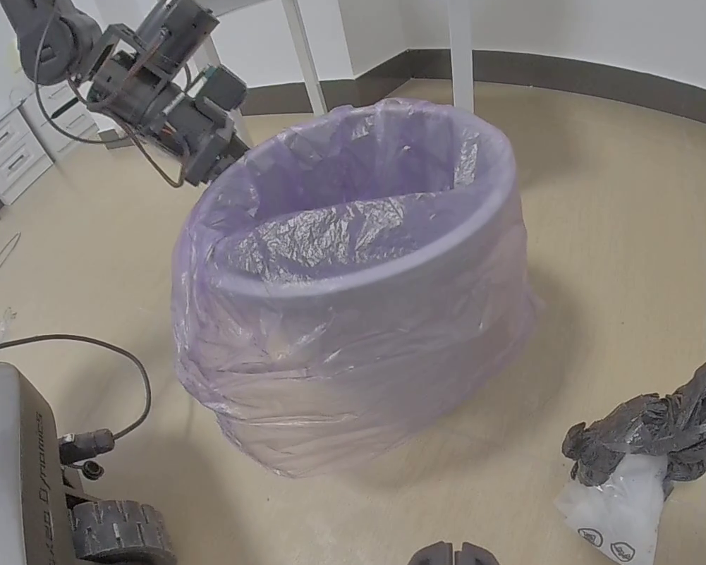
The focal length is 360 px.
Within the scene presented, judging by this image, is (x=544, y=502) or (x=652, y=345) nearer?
(x=544, y=502)

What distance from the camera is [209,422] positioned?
43.8cm

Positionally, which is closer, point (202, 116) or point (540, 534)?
point (540, 534)

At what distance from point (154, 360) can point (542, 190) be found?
2.236ft

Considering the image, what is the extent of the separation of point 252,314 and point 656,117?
1.060 metres

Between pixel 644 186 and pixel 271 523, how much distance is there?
30.51 inches

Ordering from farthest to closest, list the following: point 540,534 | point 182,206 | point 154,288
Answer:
point 182,206 → point 154,288 → point 540,534

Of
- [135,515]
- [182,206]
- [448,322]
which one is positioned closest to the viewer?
[448,322]

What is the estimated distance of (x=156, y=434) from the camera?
45.0cm

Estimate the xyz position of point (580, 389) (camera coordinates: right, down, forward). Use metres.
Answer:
(0.240, 0.109, 0.327)

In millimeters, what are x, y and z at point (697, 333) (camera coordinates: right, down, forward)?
(420, 43, 321)

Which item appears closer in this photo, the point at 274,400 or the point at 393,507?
the point at 274,400

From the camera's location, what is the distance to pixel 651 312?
36.2 centimetres

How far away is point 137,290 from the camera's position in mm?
696

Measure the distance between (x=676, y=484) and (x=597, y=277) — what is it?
0.935ft

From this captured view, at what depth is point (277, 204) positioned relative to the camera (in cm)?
33.1

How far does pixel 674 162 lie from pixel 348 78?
0.792m

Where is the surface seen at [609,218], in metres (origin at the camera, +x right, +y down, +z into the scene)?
(0.396, -0.120, 0.493)

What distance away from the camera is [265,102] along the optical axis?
1.126 meters

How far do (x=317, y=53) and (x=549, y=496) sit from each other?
3.490 feet

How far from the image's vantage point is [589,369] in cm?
33.8

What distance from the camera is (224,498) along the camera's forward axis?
362 millimetres

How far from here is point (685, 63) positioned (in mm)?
618
